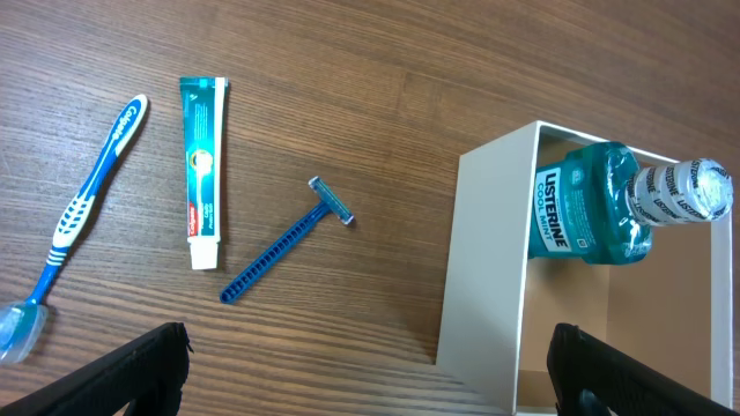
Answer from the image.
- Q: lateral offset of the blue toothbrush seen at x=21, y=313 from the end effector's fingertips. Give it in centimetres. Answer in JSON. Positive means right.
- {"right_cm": -21.3}
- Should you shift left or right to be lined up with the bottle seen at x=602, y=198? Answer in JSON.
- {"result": "right"}
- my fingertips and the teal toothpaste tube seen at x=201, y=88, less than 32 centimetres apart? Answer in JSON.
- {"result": true}
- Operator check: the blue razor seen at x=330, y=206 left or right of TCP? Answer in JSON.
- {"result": "left"}
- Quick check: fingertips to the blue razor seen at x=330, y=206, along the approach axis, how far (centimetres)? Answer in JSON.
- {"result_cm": 19.2}
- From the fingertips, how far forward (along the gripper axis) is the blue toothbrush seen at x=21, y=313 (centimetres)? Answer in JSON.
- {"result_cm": 10.5}
